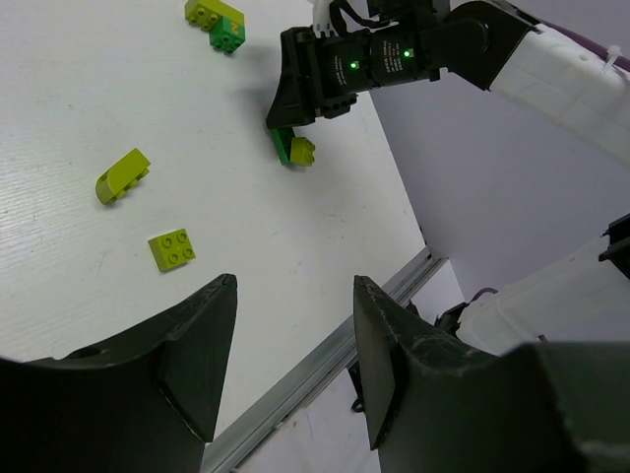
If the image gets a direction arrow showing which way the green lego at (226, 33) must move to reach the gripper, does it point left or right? right
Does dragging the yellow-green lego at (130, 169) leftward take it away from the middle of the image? yes
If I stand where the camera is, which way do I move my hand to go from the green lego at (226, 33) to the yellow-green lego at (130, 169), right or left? left
